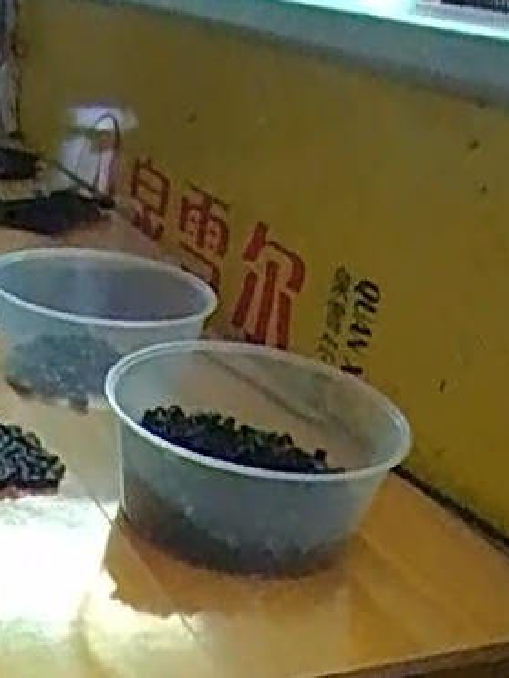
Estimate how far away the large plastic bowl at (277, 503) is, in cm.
84.6
